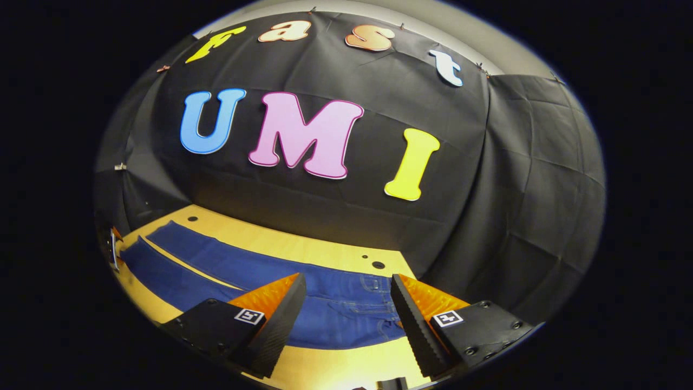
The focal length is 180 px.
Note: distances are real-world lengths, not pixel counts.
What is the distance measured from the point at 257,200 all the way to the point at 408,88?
773 mm

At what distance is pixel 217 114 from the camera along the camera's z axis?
44.7 cm

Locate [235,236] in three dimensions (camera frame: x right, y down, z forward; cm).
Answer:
(-42.0, 15.8, 54.1)

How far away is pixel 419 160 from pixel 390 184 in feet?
0.550

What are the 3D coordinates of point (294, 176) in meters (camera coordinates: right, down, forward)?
(-0.191, -0.093, 0.603)

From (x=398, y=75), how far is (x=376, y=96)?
0.158m

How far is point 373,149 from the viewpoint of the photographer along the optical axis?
0.595 meters

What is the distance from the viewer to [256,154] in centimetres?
54.6

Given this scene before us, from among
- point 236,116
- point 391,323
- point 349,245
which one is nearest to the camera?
point 391,323

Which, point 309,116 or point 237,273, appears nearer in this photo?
point 237,273

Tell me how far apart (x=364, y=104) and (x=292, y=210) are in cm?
52.6

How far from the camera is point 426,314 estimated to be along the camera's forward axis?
0.068 meters

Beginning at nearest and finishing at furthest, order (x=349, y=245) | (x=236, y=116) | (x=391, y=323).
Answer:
1. (x=391, y=323)
2. (x=236, y=116)
3. (x=349, y=245)

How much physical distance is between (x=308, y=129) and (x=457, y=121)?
62.1 centimetres

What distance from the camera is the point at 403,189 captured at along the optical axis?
666mm

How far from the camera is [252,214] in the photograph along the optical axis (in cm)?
63.8

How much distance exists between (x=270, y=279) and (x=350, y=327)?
25.4 centimetres

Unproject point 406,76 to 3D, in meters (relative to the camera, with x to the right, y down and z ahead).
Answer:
(0.230, -0.546, 0.483)

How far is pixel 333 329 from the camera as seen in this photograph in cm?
28.1

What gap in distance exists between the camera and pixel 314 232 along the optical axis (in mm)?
707

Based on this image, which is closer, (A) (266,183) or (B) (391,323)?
(B) (391,323)

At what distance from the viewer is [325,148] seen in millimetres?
569

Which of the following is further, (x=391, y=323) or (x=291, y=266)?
(x=291, y=266)
